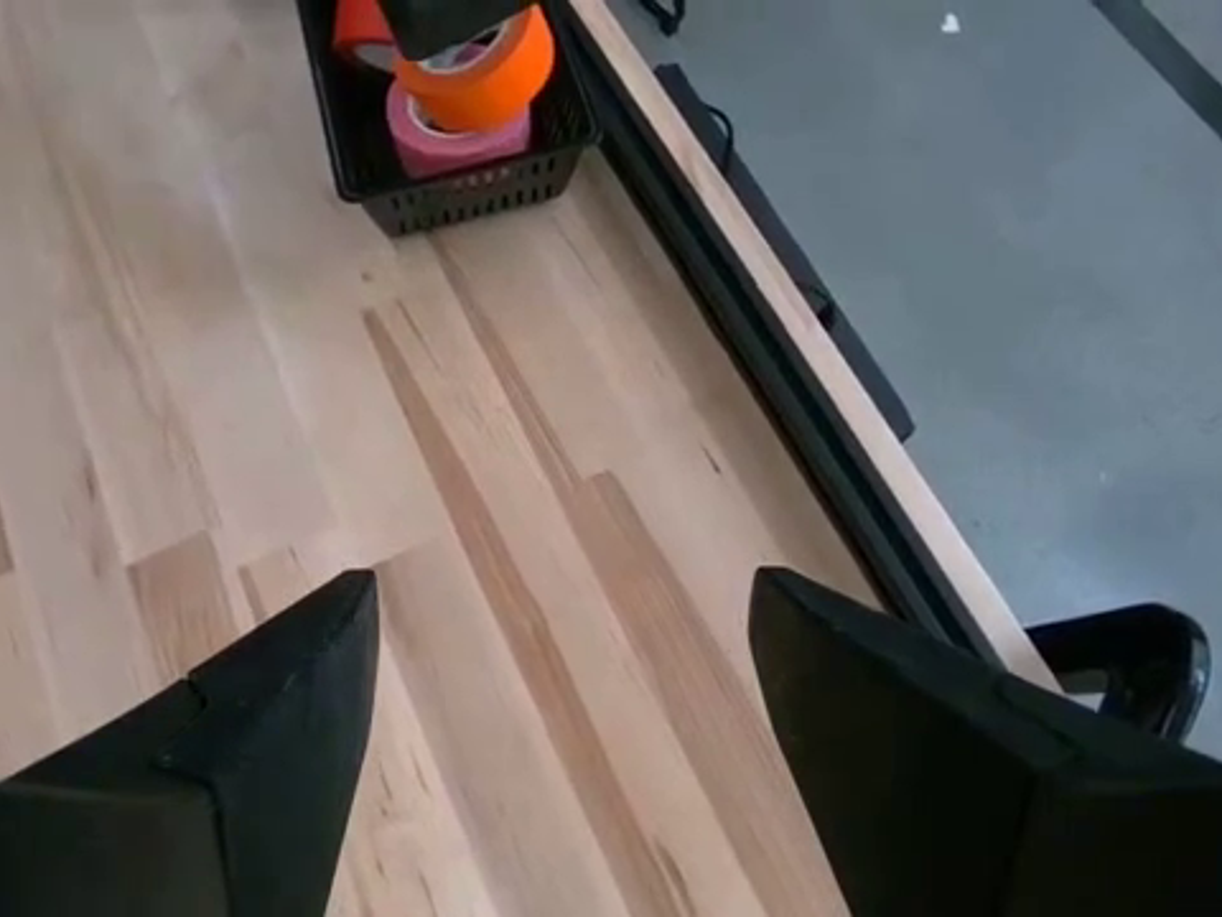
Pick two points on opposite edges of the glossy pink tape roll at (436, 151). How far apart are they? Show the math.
Actual size ≈ 5.4 cm
Opposite edges: (391, 127), (513, 153)
Size in pixels = sqrt((513 - 391)^2 + (153 - 127)^2) = 125 px
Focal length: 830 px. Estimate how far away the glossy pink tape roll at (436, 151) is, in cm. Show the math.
Distance = focal length * actual size / size in pixels = 830 * 5.4 / 125 = 35.9 cm
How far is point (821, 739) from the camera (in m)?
0.09
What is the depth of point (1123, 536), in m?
1.15
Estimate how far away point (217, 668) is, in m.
0.08
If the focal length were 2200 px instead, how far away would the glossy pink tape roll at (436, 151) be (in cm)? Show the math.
Distance = focal length * actual size / size in pixels = 2200 * 5.4 / 125 = 95.0 cm
